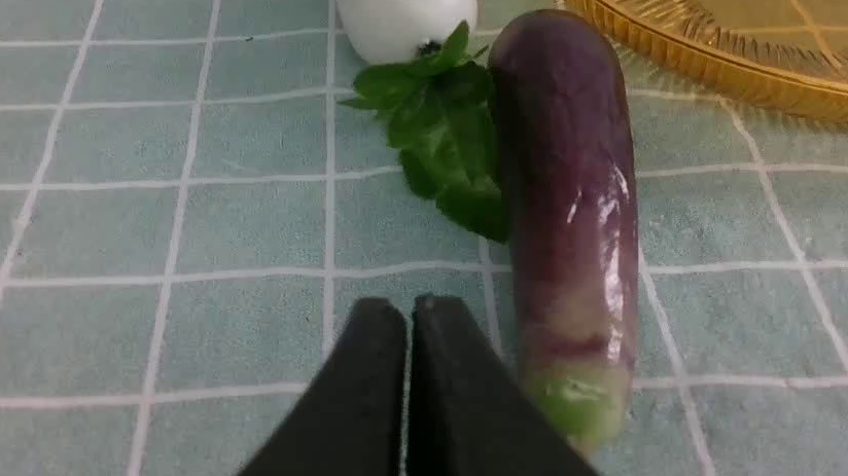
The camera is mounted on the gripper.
Is the width of the eggplant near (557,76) under 8 centimetres?
Yes.
Right or left? Which way must the eggplant be moved for it to appear horizontally centred in the photo?
Left.
